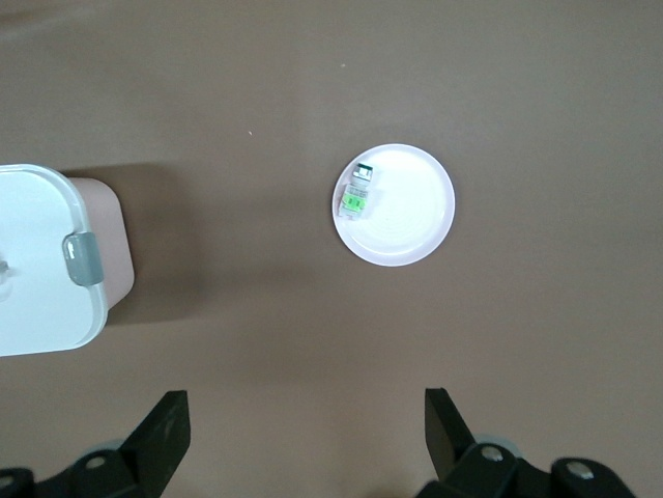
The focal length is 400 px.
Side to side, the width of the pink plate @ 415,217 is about 189 mm.
